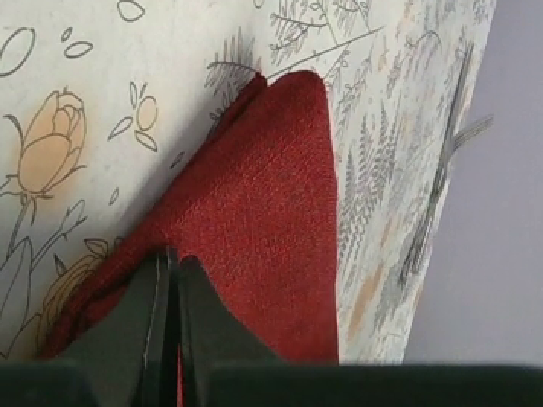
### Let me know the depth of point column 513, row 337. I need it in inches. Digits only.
33.9

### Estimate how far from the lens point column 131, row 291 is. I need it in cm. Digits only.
11.4

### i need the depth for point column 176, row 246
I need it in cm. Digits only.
15.0

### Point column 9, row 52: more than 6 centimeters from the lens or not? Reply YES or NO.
YES

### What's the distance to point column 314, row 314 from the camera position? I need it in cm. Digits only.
22.7

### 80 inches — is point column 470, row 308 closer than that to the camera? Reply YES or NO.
YES

